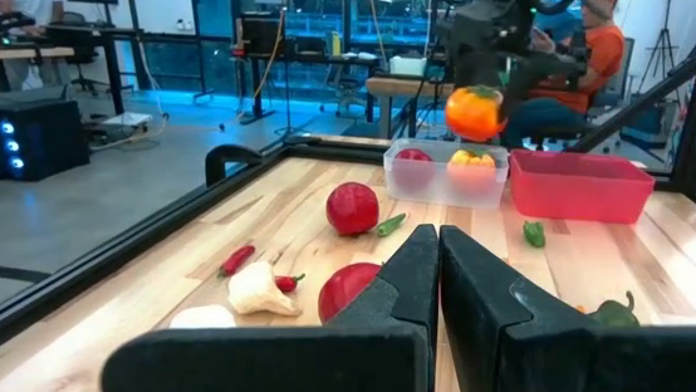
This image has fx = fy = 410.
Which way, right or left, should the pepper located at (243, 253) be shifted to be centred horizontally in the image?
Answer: Right
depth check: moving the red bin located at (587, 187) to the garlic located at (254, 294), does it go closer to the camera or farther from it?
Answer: Closer
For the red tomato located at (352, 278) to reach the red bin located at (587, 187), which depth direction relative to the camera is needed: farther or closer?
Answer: Farther
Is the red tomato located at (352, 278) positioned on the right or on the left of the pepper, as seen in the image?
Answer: Right
